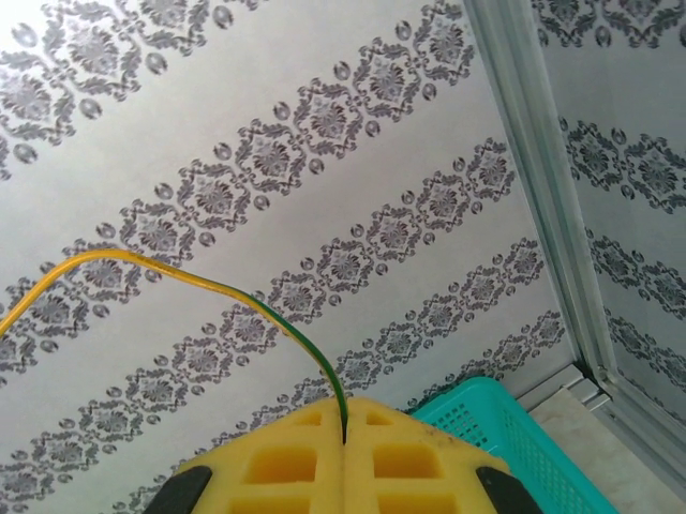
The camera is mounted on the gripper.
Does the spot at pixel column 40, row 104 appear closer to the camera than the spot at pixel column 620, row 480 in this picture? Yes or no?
Yes

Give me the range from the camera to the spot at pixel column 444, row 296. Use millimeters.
491mm

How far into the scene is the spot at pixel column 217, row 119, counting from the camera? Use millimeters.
336mm

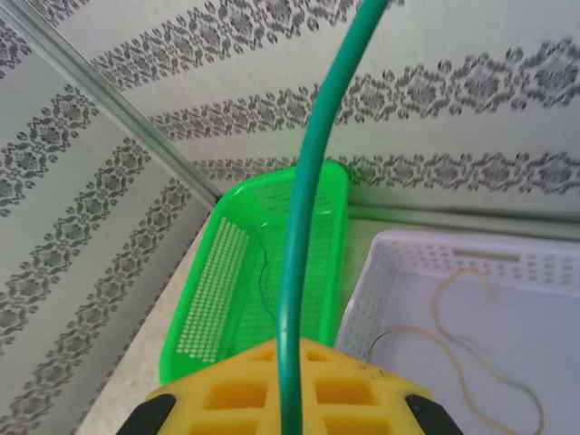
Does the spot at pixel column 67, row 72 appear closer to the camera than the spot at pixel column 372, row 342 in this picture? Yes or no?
No

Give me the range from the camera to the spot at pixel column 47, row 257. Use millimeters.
646mm

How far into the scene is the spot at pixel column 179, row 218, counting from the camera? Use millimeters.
847mm

